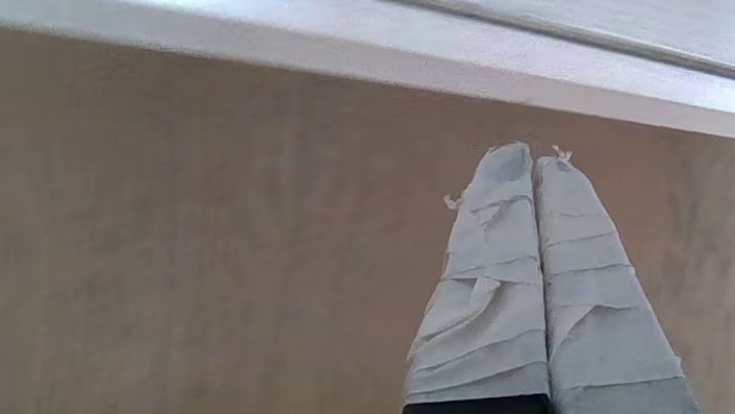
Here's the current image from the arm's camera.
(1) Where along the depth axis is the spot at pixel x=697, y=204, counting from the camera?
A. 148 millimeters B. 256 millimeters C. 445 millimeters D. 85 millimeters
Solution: C
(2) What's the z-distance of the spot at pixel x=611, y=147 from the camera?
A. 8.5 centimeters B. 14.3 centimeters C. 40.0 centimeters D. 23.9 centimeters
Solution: C
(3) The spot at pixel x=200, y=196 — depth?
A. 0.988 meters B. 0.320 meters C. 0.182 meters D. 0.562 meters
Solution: B
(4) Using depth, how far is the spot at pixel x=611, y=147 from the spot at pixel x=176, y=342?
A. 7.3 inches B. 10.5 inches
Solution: B
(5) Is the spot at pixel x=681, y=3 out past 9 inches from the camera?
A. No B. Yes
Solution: B
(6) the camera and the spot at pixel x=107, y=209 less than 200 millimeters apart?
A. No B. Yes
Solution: A
